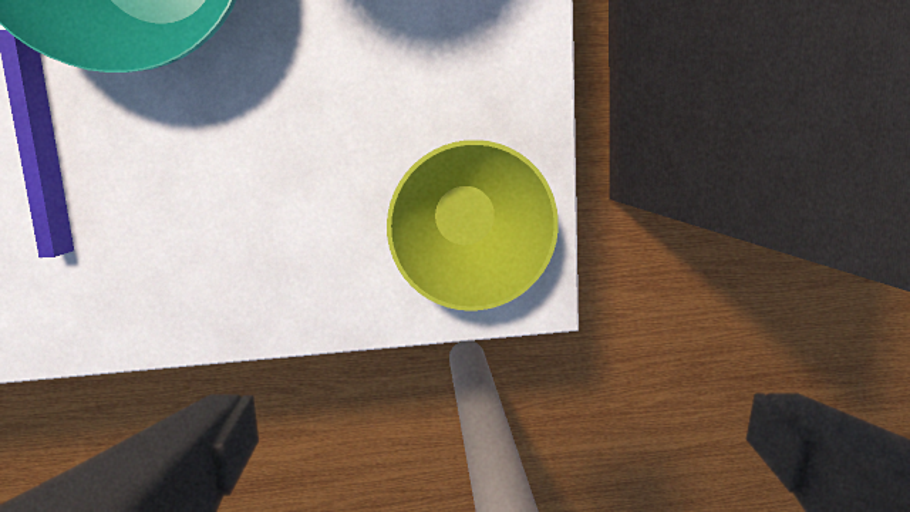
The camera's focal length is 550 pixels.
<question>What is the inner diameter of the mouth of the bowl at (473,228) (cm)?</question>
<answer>11.0cm</answer>
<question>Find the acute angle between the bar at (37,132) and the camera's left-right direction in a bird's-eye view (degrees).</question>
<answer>89 degrees</answer>
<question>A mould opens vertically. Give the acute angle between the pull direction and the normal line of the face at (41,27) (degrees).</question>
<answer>66 degrees</answer>
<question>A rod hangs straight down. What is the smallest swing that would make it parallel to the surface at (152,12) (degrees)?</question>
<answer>90 degrees</answer>
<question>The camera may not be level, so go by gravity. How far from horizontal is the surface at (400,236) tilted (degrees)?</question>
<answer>66 degrees</answer>
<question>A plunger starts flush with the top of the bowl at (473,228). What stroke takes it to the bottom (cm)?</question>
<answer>6.0cm</answer>
